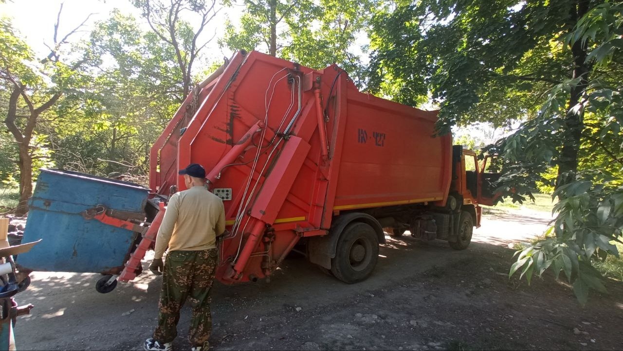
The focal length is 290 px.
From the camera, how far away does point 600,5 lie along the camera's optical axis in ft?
7.40

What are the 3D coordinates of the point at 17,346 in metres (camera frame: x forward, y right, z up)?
(2.54, -2.60, -1.52)

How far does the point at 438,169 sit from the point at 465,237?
6.12 feet

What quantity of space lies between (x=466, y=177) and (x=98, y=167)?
14.2 metres

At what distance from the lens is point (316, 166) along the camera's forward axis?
3.84 m

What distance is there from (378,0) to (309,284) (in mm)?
11301

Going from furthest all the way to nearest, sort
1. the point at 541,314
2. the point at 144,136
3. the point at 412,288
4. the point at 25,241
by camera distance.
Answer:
the point at 144,136 > the point at 412,288 > the point at 541,314 > the point at 25,241

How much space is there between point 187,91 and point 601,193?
33.2ft

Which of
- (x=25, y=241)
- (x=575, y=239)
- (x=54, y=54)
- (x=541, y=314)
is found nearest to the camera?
(x=575, y=239)

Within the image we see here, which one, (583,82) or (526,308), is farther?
(583,82)

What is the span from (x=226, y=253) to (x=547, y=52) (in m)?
7.55

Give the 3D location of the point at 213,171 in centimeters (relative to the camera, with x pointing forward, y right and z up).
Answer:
(312, -106, 4)

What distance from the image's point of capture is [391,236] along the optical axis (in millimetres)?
7598

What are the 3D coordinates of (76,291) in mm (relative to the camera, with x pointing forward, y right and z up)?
(3689, -3016, -1497)

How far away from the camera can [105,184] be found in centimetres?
297

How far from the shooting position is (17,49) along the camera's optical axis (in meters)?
6.47

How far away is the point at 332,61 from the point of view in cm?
1017

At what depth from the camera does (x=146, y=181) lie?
7246mm

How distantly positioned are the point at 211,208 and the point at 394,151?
3.29 m

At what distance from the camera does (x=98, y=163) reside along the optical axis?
515 inches

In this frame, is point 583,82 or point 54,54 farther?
point 54,54

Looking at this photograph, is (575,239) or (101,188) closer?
(575,239)

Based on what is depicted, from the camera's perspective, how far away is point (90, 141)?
51.4 feet
